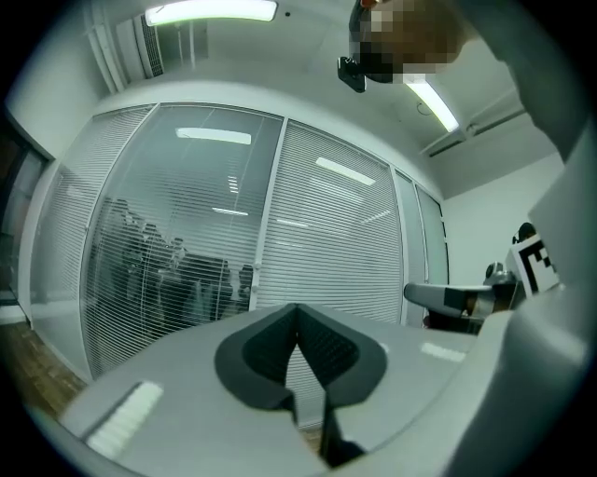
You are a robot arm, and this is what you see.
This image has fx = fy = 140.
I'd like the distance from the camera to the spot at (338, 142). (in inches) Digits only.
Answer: 42.8
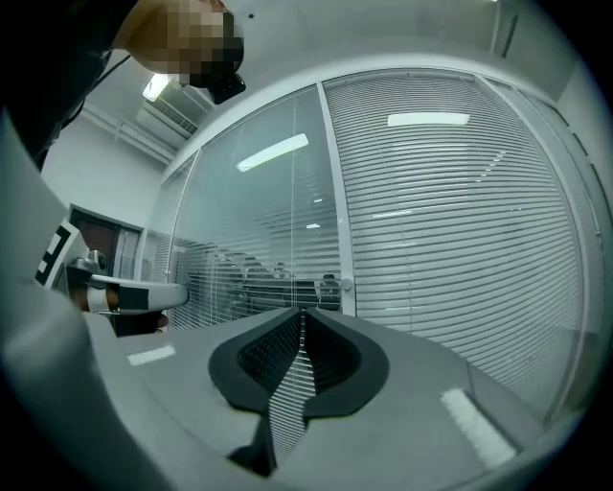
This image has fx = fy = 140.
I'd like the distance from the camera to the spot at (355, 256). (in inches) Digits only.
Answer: 15.9
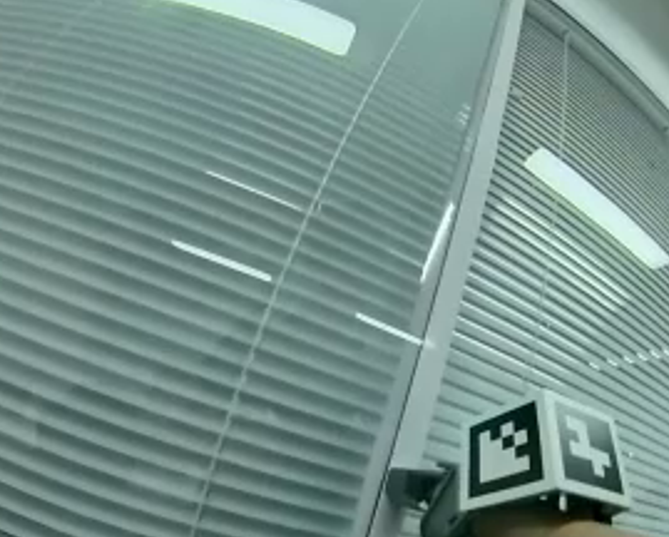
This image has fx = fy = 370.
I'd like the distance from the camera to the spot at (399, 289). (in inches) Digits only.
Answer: 16.8
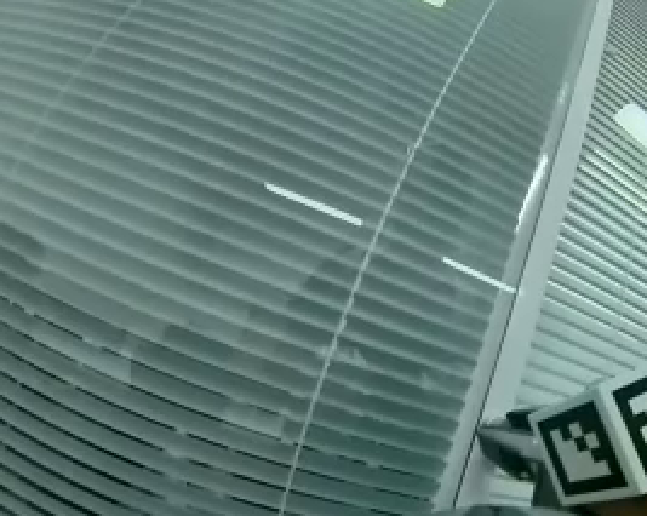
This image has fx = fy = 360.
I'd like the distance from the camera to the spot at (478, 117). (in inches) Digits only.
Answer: 17.1
